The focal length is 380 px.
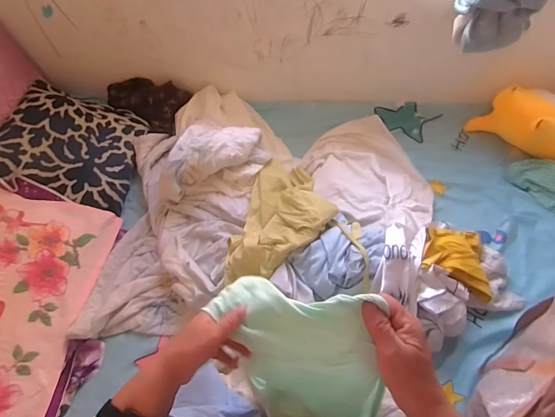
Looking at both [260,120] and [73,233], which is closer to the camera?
[73,233]

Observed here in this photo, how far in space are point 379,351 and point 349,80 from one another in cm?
109.3

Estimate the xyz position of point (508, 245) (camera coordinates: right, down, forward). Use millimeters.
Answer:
(611, 97, 1046)

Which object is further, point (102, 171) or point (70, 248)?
point (102, 171)

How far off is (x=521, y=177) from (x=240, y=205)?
0.813 m

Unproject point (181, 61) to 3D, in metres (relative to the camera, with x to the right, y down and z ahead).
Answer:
(-0.344, -0.521, 1.327)

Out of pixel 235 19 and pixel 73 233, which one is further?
pixel 235 19

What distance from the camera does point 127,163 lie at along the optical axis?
1244mm

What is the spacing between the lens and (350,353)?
1.294ft

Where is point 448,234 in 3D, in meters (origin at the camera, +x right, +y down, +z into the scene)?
(0.435, 0.066, 0.992)

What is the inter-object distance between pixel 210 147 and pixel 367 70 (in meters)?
0.589

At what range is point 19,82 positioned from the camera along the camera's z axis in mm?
1304

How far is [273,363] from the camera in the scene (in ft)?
1.570

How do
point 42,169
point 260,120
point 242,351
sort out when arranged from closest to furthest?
point 242,351 → point 42,169 → point 260,120

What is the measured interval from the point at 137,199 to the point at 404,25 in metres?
0.988

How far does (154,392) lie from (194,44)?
45.74 inches

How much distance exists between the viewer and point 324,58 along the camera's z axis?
1251mm

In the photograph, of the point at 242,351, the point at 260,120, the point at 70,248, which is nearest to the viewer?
the point at 242,351

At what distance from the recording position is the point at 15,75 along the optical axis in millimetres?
1287

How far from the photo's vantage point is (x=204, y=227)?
1074mm

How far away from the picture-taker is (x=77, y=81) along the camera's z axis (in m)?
1.429

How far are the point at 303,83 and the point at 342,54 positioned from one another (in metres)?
0.168

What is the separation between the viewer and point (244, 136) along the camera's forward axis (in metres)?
1.088
